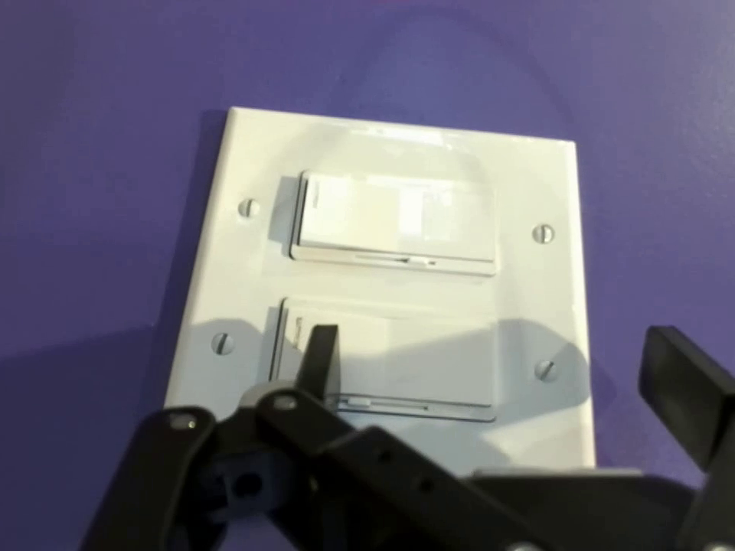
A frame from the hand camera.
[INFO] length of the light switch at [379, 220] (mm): 65
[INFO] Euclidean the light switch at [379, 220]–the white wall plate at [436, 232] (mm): 19
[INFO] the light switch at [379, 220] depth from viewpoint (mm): 183
